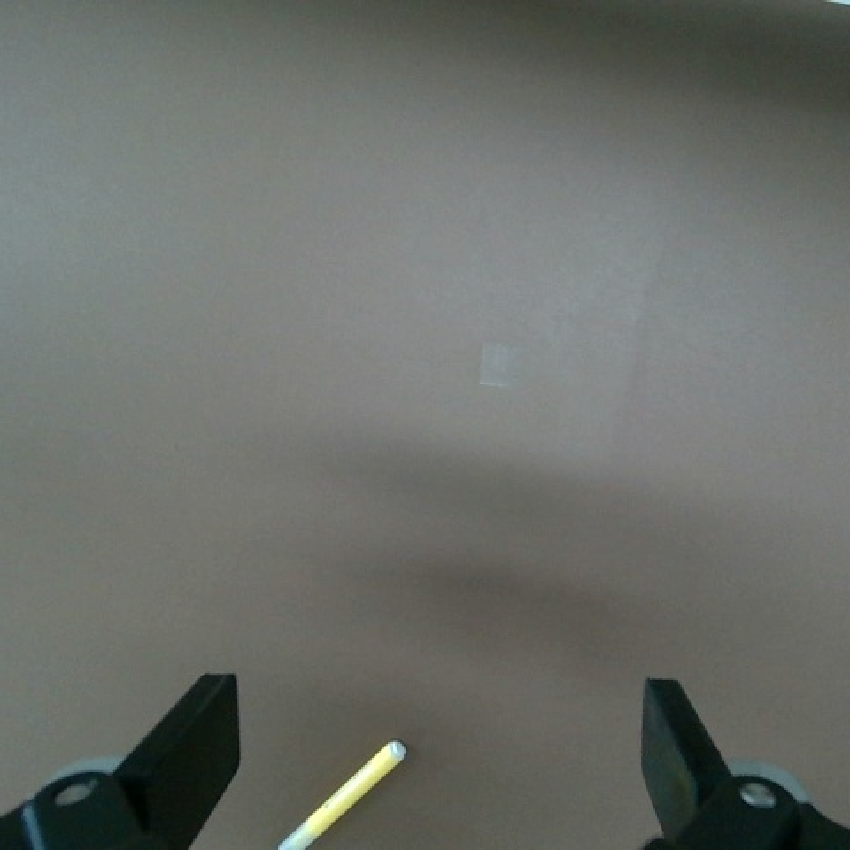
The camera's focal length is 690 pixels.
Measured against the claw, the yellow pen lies left.
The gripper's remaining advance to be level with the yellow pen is 329 millimetres.
